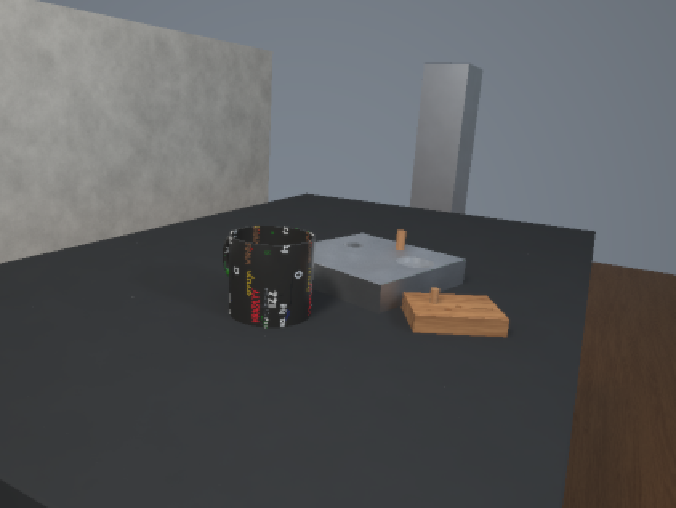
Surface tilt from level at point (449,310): 2 deg
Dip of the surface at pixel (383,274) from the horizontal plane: 1 deg
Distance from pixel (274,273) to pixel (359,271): 14.5cm
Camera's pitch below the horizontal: 15 deg
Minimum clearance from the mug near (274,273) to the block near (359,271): 4.9cm
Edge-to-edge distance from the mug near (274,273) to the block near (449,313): 10.9cm
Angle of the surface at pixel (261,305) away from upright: 0 deg
